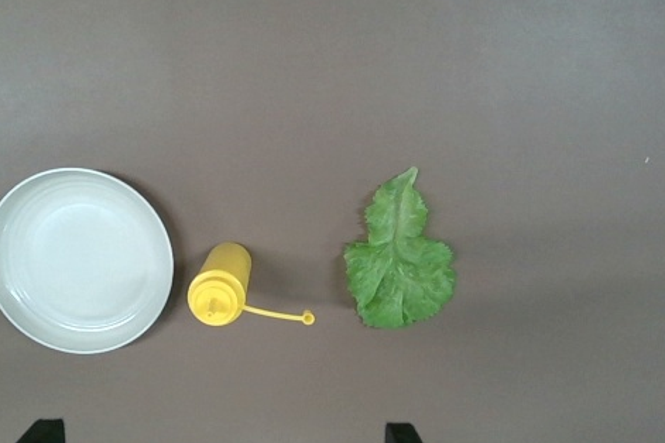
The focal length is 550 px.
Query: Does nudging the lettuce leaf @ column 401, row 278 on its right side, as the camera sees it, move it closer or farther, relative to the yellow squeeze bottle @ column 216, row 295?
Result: closer
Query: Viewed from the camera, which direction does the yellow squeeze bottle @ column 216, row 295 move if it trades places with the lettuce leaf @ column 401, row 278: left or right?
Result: right
